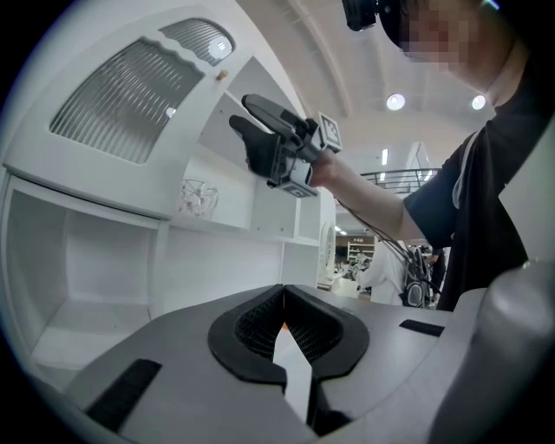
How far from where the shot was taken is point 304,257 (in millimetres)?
746

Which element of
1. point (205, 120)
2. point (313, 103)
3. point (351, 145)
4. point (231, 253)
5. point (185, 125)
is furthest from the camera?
point (351, 145)

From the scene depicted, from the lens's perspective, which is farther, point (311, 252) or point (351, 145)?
point (351, 145)

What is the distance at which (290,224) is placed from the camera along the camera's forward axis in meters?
0.498

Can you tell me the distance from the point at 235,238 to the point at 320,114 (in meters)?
0.523

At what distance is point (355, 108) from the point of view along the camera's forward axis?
3246 mm

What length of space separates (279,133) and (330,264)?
1934 millimetres

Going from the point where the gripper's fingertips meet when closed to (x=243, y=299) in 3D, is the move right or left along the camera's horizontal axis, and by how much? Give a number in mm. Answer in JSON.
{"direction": "left", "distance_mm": 33}

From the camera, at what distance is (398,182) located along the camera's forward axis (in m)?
3.344

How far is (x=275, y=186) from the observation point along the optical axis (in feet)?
0.827

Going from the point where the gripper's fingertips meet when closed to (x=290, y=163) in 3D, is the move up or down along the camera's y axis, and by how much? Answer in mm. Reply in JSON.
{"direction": "up", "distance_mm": 149}

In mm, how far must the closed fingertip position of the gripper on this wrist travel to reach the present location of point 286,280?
736

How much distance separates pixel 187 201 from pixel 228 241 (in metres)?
0.227

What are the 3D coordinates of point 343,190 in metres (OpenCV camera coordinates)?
(0.125, -0.061, 0.239)

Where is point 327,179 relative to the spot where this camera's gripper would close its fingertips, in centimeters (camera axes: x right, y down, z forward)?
(7.8, -13.1, 11.6)

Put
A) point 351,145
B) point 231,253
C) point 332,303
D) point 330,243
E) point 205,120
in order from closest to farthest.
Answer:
point 332,303 → point 205,120 → point 231,253 → point 330,243 → point 351,145

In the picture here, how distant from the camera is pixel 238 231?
0.276 metres

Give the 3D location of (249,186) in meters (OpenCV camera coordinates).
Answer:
(-0.147, -0.171, 0.610)

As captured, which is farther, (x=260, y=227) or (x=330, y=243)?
(x=330, y=243)

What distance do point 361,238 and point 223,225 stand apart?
20.887 feet

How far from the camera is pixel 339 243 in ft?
19.349

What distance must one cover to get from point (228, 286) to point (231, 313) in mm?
537

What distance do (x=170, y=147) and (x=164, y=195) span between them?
75mm

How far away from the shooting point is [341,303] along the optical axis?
0.070m

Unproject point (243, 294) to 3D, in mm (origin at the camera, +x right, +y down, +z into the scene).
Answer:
(-27, 54, 87)

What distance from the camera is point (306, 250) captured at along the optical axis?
2.458ft

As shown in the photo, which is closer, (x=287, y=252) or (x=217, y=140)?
(x=217, y=140)
